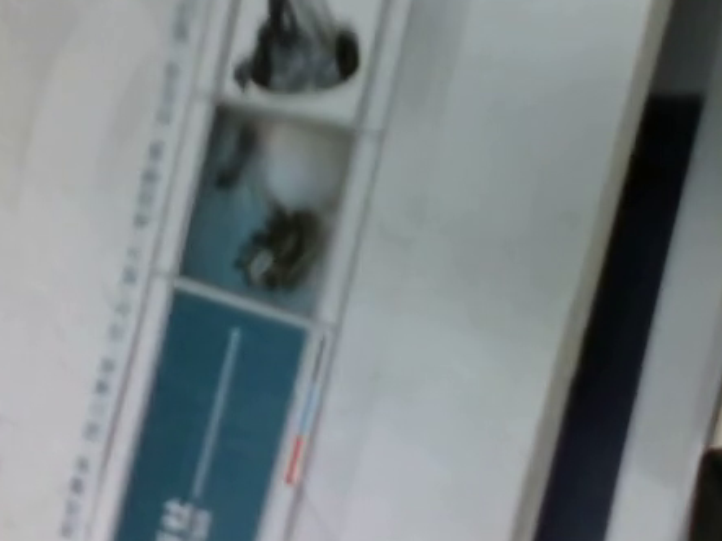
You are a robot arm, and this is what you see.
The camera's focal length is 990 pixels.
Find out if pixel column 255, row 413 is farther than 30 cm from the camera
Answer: No.
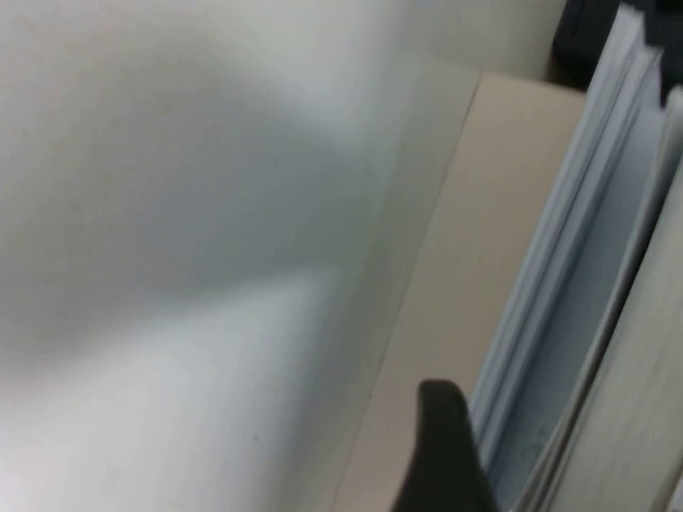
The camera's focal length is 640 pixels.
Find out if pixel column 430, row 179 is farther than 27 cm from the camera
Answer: No.
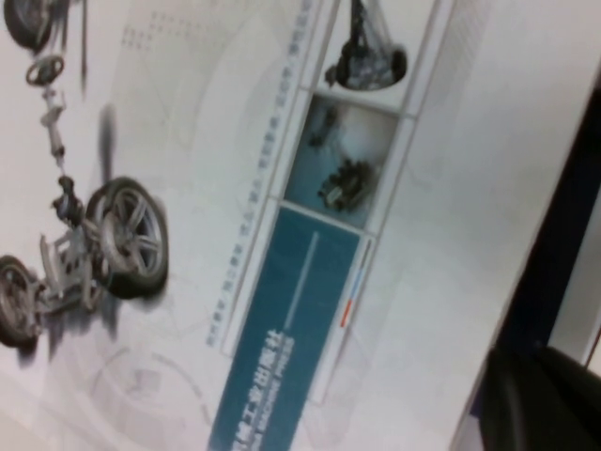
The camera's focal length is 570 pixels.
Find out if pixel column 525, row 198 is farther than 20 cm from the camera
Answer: No.
